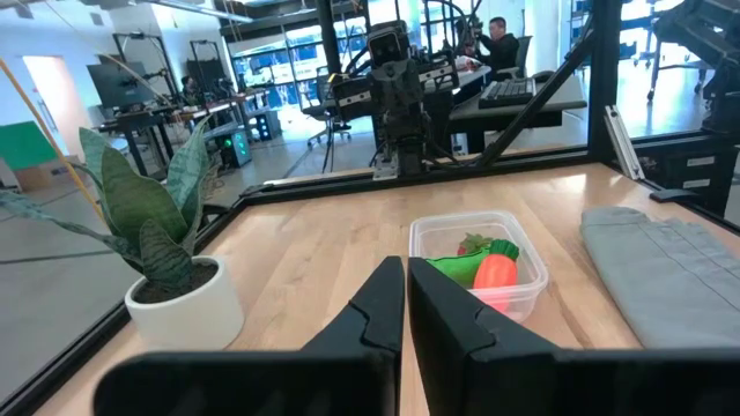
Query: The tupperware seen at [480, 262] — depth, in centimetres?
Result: The camera is 39.1 cm from the tupperware seen at [480, 262].
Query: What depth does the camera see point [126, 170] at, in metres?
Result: It's 0.286 m away.
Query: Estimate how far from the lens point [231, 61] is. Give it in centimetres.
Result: 506.9 cm.
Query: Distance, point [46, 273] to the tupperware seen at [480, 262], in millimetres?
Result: That's roughly 3852 mm.
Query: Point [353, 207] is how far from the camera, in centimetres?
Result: I'd estimate 72.2 cm.
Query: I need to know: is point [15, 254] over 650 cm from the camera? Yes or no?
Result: no
